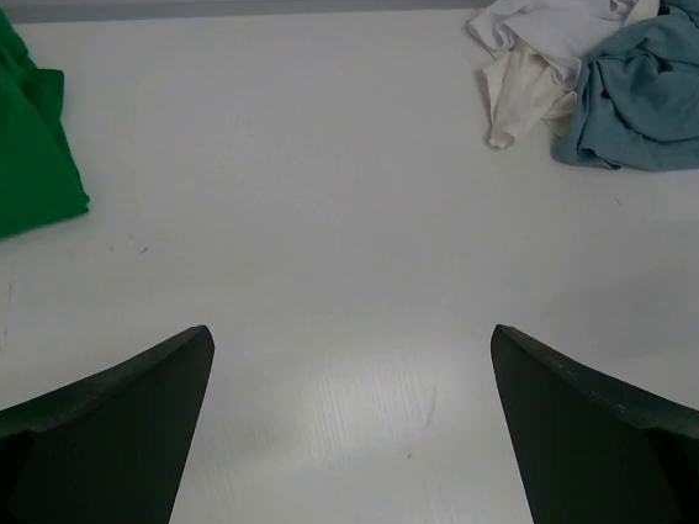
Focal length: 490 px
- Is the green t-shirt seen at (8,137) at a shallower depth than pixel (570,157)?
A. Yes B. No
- A.
